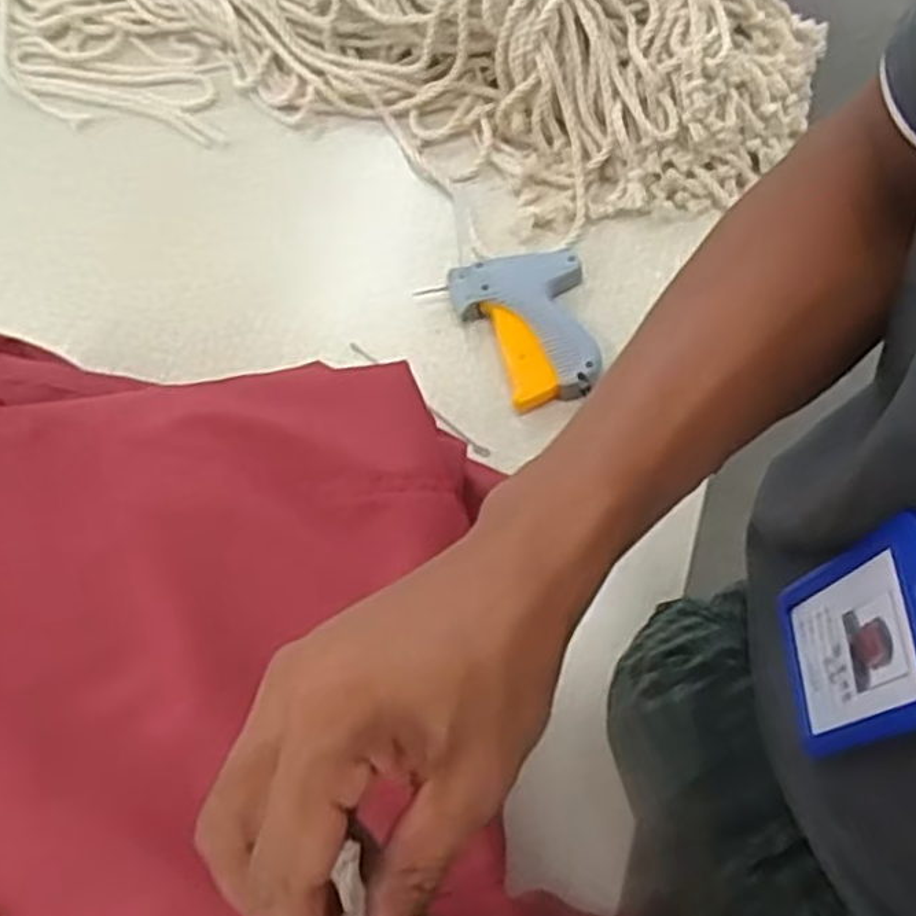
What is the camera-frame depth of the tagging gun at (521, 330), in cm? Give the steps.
Edge pixels: (493, 257), (529, 412)
Physical span across the line of sight ≈ 11.2 cm
Span in the image = sqrt((529 - 493)^2 + (412 - 257)^2) = 159 px
Focal length ≈ 910 px
Depth = focal length * physical span / span in the image = 910 * 11.2 / 159 = 64.1 cm
